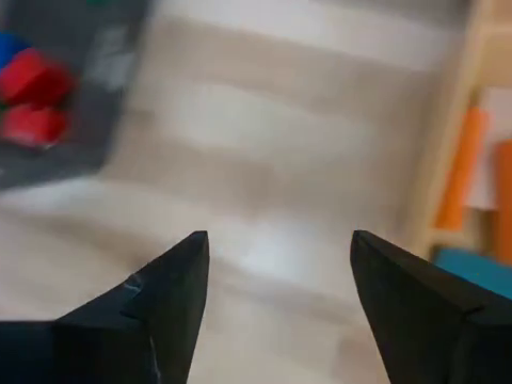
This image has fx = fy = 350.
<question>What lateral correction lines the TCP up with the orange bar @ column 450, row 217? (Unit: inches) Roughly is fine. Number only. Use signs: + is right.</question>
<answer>+4</answer>
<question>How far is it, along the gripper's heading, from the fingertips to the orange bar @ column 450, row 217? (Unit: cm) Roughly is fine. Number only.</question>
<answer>10</answer>
